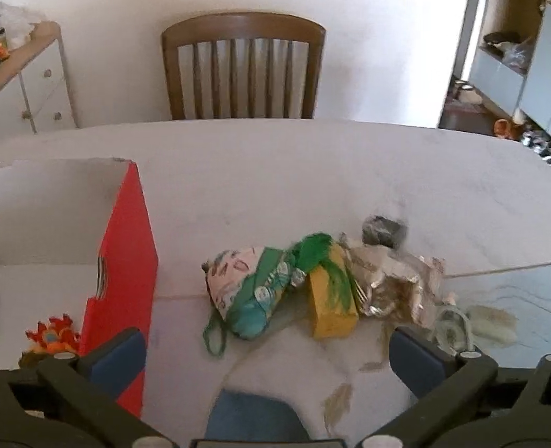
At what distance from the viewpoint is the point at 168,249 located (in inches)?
13.70

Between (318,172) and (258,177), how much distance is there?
0.234 ft

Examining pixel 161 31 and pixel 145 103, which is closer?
pixel 161 31

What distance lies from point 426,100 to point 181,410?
133.4 cm

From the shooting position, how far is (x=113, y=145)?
0.476 m

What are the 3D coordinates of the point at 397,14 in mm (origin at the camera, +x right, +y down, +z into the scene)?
(380, -653, 1053)

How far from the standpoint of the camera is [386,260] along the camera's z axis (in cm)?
29.9

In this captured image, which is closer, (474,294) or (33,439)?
(33,439)

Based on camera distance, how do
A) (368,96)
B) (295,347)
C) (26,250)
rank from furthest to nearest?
(368,96)
(26,250)
(295,347)

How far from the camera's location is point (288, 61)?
1.043m

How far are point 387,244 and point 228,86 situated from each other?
88.6 cm

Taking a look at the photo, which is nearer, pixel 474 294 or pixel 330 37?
pixel 474 294

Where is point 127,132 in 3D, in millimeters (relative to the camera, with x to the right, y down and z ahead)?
(-201, -126, 501)

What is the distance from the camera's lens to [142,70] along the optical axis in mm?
1058

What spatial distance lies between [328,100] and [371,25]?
29.0 centimetres

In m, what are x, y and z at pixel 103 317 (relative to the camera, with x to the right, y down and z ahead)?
(-0.089, 0.048, 0.184)

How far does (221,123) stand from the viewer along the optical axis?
20.56 inches

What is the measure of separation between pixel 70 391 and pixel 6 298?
292 millimetres

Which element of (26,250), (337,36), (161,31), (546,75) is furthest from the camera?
(546,75)

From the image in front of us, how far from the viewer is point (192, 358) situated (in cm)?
27.0

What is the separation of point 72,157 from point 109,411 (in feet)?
1.532

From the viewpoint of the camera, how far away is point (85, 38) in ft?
3.117

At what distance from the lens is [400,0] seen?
1.019 metres
